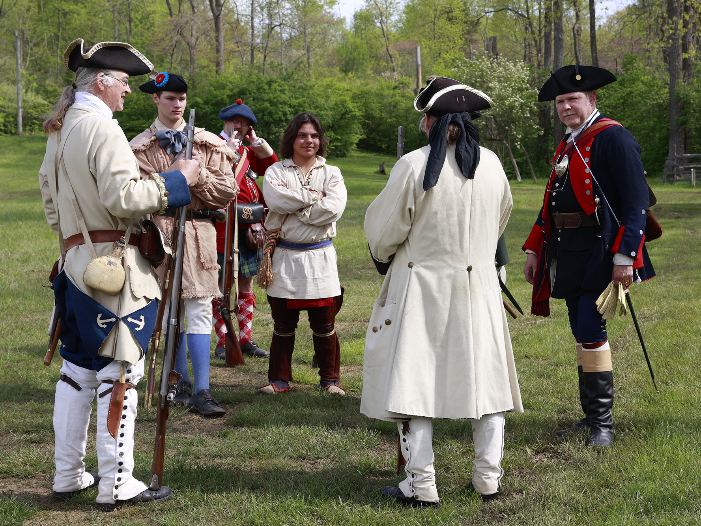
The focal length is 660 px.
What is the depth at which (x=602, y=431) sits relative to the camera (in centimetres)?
421

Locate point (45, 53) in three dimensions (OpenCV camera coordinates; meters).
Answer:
(-26.39, -18.12, 57.73)

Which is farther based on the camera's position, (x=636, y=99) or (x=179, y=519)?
(x=636, y=99)

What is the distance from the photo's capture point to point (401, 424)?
3437mm

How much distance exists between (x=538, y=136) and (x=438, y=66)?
1263 centimetres

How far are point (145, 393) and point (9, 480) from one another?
5.27 ft

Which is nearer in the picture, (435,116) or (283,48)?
(435,116)

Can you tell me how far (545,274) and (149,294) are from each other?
2.63 m

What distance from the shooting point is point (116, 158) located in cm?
321

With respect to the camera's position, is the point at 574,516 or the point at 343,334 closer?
the point at 574,516

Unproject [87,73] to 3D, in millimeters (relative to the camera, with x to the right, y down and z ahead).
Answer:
(-1335, -964, 3384)

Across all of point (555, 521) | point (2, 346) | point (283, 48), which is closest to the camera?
point (555, 521)

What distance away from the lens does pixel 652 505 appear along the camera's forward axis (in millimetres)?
3357

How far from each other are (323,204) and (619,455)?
2.75m

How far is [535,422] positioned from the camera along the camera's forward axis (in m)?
4.62

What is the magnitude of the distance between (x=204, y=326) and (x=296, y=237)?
1.01 m

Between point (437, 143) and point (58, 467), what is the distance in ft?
8.62

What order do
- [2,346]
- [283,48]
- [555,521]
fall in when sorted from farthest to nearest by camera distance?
[283,48], [2,346], [555,521]

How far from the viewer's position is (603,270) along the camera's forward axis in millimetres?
4150

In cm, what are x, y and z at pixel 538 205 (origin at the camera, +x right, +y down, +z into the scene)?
(542, -165, 1918)

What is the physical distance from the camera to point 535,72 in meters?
39.4

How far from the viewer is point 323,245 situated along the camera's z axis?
5.47 metres

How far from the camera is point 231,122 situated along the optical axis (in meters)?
6.00
